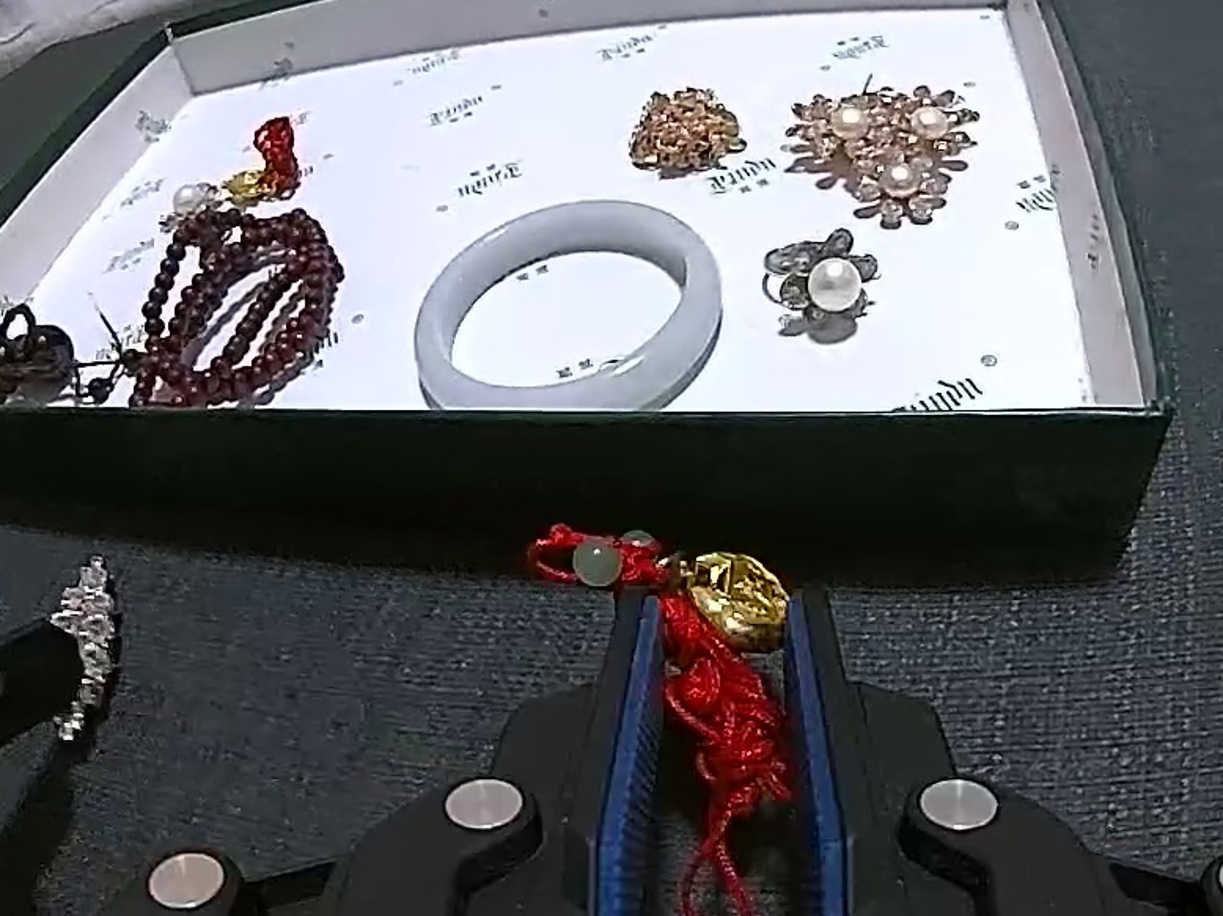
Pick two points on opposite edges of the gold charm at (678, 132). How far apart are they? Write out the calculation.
Physical size ≈ 3.0 cm
Opposite edges: (631, 141), (738, 121)
Size in pixels = √((738 - 631)² + (141 - 121)²) = 109 px
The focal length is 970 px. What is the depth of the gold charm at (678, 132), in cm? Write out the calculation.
Depth = focal length × physical size / size in pixels = 970 × 3.0 / 109 = 26.7 cm
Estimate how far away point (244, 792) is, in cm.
14.6
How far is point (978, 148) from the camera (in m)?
0.239
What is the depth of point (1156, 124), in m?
0.253
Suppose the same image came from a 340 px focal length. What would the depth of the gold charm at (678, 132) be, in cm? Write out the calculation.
Depth = focal length × physical size / size in pixels = 340 × 3.0 / 109 = 9.4 cm
